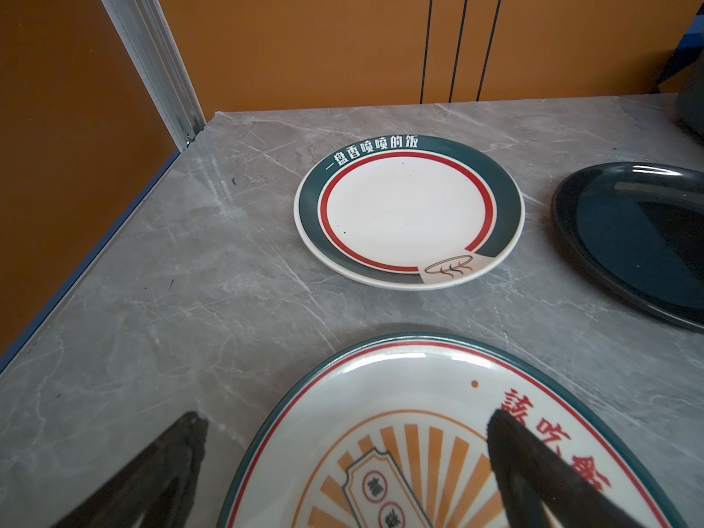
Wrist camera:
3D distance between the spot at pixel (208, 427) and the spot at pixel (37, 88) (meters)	0.304
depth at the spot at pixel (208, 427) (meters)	0.162
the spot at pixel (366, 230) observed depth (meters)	0.240
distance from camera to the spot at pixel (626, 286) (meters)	0.180
